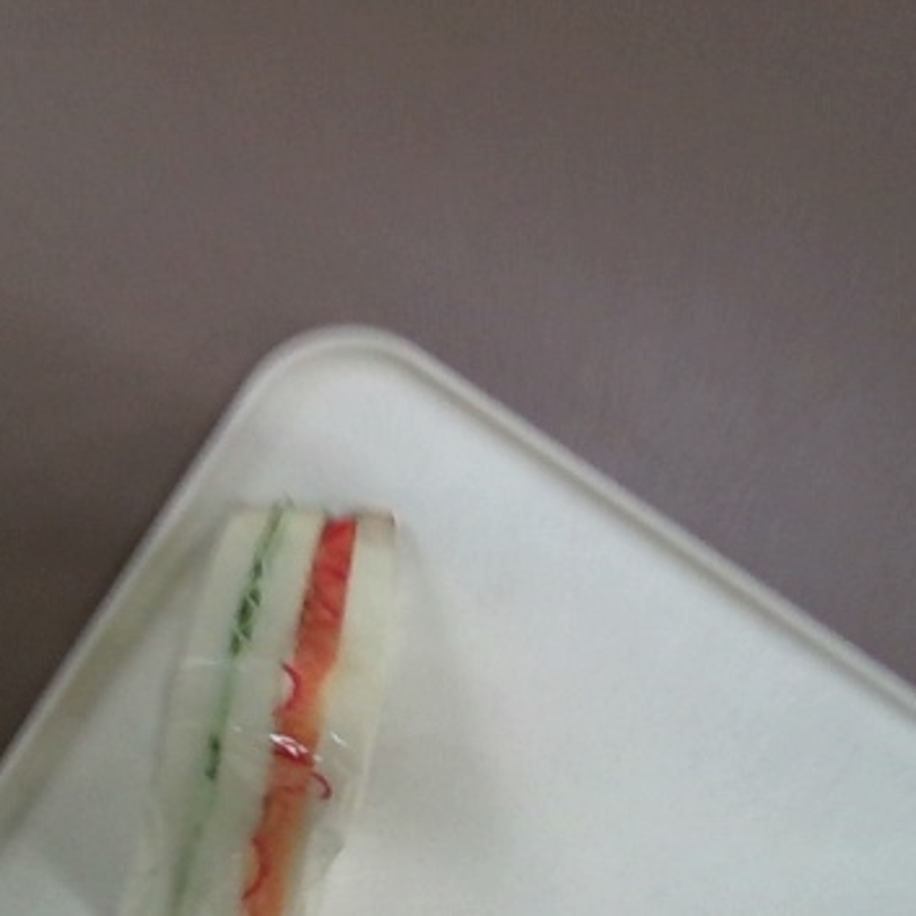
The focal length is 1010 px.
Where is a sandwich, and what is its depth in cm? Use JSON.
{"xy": [250, 803], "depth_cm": 22.6}
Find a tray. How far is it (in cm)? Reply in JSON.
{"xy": [714, 839], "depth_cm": 29.3}
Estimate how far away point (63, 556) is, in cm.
29.4
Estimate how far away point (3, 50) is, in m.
0.283
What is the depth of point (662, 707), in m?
0.290
